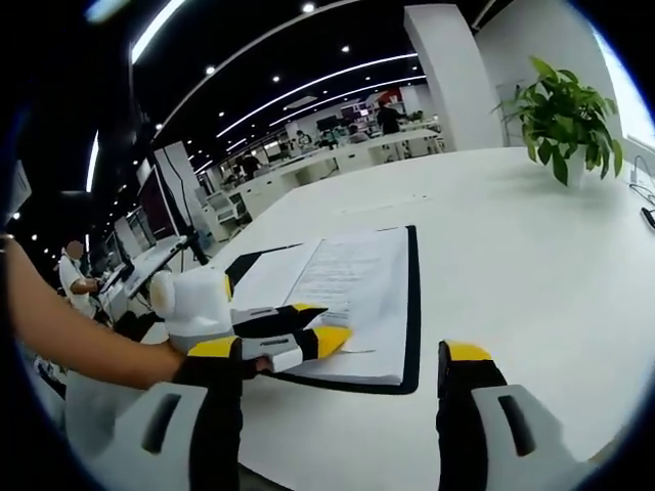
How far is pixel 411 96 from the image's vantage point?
16.459 ft

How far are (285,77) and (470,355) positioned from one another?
5292 millimetres

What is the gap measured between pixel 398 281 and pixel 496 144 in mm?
2887

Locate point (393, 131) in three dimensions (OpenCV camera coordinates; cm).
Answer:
(119.1, -246.7, 387.0)

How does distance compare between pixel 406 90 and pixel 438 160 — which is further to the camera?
pixel 406 90

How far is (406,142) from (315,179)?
2314 millimetres

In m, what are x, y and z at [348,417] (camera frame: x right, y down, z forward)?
(0.012, 0.153, 0.155)

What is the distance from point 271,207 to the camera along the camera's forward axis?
1.011m

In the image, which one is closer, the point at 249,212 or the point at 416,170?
the point at 416,170

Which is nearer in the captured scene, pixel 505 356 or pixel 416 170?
pixel 505 356

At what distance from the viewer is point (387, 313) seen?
0.784 feet

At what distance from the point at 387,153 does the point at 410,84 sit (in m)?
3.150

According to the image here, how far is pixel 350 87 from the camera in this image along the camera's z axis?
16.411 feet

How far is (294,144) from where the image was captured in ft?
17.731

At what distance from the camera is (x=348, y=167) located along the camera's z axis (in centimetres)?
231.5

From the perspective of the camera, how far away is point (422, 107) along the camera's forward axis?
16.753 ft

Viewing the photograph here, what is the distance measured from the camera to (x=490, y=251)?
0.267m

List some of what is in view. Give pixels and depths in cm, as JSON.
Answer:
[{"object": "folder", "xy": [411, 307], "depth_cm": 24.2}]
